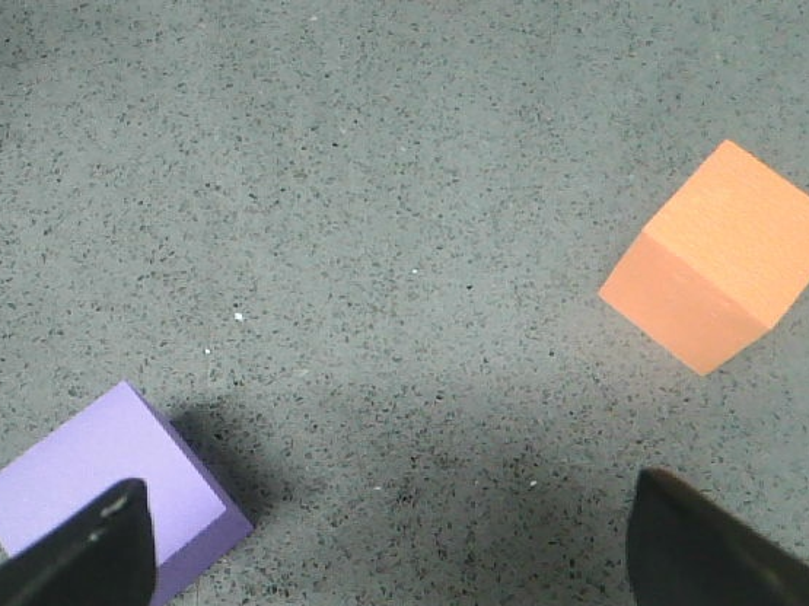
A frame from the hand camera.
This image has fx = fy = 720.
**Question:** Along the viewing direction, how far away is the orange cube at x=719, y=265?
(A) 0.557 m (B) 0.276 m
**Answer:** B

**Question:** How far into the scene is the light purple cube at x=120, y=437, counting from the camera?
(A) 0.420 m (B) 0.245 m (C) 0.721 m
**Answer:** B

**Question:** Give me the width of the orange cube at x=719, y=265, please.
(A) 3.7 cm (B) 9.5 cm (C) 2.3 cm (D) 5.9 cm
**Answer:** D

